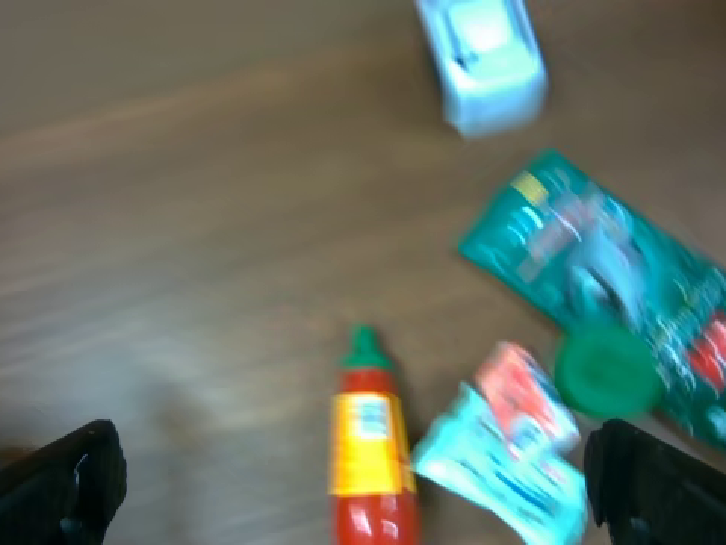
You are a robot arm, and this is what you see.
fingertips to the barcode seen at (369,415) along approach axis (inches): 8.4
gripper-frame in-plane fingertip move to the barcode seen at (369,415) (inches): right by 0.2 / down by 7.3
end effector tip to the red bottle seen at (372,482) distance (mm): 273
